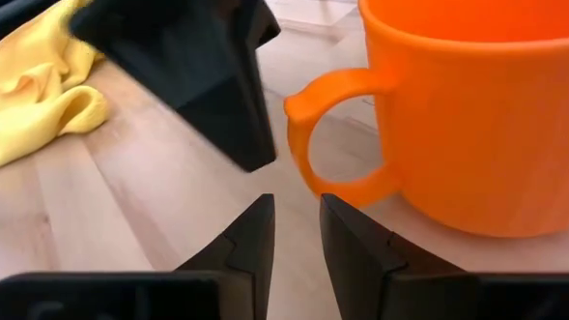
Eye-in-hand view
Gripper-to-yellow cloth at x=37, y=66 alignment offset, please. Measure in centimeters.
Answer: Left 29.1 cm, up 2.1 cm
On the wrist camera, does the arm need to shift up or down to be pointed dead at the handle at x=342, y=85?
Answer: Up
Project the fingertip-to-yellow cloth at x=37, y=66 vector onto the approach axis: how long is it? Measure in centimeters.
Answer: 28.8 cm
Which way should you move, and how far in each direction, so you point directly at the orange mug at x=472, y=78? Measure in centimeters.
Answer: Right 4.0 cm, up 4.5 cm
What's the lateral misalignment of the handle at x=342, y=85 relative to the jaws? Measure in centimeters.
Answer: Right 1.1 cm
